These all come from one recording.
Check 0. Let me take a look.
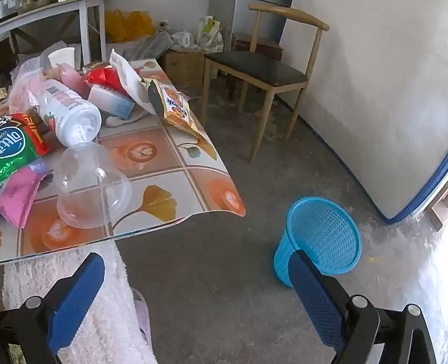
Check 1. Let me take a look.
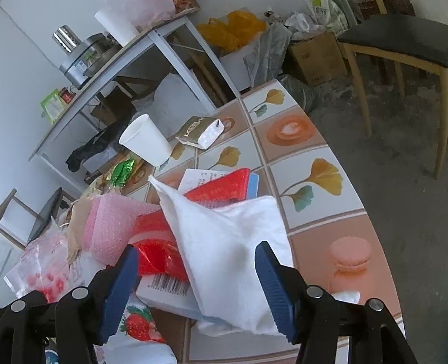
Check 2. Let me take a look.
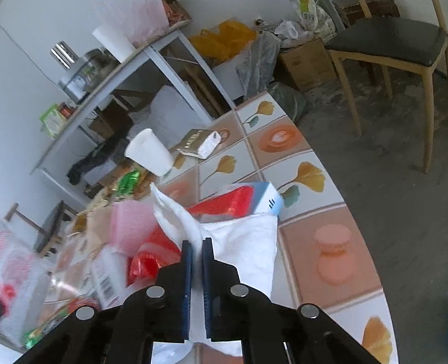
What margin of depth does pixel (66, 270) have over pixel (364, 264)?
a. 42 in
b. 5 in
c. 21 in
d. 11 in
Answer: d. 11 in
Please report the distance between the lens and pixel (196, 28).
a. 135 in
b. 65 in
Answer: b. 65 in
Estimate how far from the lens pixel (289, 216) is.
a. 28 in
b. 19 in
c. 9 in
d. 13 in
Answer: c. 9 in
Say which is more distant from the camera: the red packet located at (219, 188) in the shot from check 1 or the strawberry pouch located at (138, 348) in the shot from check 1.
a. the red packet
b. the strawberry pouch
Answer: a. the red packet
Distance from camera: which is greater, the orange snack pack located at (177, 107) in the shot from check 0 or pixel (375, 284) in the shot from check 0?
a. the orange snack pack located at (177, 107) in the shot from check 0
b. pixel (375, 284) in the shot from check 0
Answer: b. pixel (375, 284) in the shot from check 0
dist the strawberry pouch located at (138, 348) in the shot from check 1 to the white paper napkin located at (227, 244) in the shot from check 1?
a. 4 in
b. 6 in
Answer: a. 4 in
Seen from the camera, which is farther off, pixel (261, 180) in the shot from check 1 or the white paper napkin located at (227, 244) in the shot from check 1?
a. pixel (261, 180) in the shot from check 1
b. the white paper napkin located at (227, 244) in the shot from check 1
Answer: a. pixel (261, 180) in the shot from check 1
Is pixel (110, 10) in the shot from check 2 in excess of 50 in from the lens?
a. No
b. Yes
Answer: a. No
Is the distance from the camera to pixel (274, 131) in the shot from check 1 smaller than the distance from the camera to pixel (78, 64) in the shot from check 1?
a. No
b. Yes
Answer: b. Yes
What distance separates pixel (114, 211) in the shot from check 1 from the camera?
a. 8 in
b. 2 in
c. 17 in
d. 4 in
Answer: a. 8 in
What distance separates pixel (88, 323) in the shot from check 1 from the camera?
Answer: 2 in
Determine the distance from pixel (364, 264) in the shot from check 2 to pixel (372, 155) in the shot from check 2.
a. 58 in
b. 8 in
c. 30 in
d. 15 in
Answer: c. 30 in
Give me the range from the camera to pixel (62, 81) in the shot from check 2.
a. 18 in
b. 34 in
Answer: b. 34 in
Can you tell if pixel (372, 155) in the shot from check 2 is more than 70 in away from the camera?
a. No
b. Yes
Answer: a. No
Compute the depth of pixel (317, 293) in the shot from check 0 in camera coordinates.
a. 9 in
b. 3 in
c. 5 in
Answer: b. 3 in
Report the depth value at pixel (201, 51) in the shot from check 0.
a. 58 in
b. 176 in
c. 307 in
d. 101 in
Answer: a. 58 in
